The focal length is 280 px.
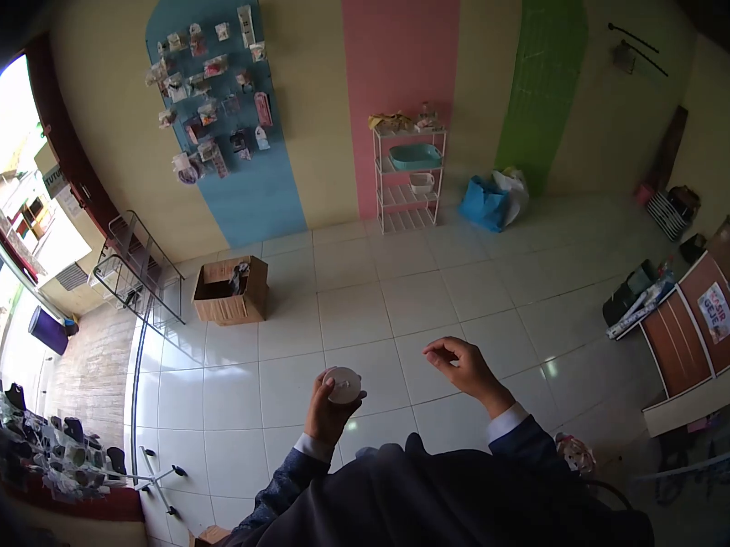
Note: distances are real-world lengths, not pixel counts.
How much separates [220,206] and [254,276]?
2.044ft

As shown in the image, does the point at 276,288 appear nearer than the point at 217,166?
No

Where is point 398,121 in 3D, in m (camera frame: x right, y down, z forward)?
(0.172, -0.831, 1.359)

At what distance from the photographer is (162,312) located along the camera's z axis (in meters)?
1.68

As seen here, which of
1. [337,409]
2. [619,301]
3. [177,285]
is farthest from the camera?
[177,285]

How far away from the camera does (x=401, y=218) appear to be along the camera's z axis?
6.828 ft

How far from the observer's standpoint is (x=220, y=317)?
4.563 feet

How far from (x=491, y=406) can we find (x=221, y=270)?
5.160 feet

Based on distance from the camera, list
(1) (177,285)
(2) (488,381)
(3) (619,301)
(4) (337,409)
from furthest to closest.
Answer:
(1) (177,285)
(3) (619,301)
(4) (337,409)
(2) (488,381)

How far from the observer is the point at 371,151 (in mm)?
1702

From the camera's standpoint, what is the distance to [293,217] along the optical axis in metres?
1.91

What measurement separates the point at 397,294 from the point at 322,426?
4.535 ft

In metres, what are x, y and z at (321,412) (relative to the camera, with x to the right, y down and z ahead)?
(-0.067, 0.206, 0.380)

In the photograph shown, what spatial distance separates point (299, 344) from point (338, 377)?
1.18m

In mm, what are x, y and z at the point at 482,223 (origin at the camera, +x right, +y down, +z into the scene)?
(835, -363, 1865)

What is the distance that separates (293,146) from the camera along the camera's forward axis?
1.52m

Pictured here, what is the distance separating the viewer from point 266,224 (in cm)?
187.5

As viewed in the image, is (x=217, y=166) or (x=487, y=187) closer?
(x=217, y=166)

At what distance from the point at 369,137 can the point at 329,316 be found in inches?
44.76

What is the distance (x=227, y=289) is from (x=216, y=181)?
678mm

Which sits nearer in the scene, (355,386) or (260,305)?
(355,386)

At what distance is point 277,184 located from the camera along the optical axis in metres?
1.66

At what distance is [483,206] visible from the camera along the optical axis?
5.908 feet
